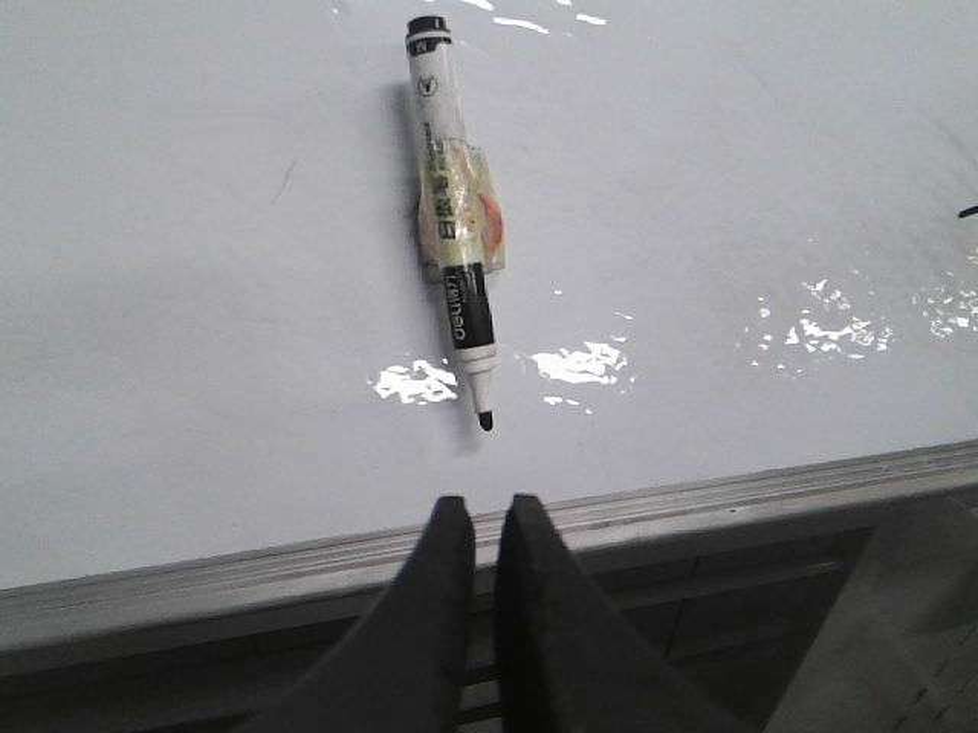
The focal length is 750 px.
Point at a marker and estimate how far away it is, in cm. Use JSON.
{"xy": [450, 194], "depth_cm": 24.5}
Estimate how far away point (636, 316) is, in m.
0.285
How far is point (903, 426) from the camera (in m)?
0.308
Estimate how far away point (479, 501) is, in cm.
27.2
